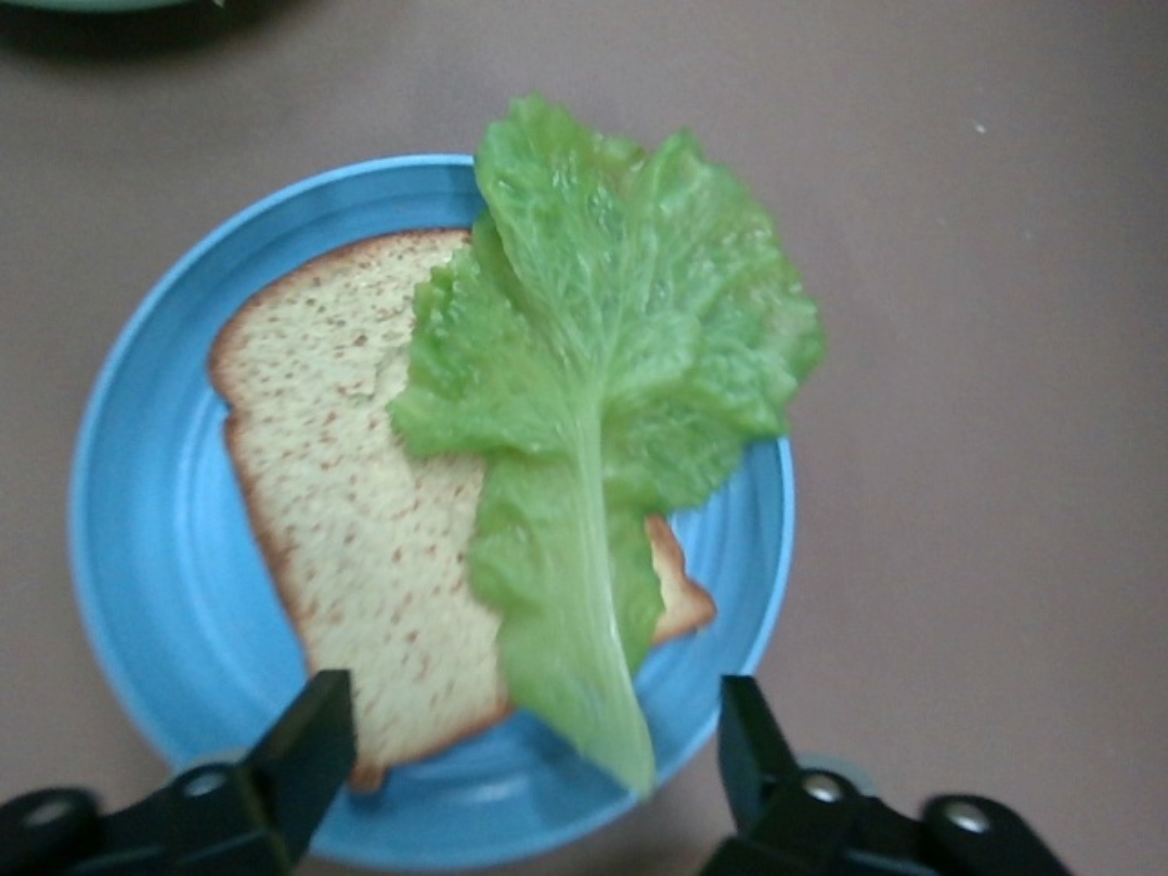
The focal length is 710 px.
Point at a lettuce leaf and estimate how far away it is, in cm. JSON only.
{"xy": [623, 333], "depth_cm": 18.9}
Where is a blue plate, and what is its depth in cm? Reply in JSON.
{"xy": [192, 639], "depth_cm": 19.5}
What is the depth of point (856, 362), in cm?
25.1
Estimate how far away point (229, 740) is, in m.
0.189
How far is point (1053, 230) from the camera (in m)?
0.268
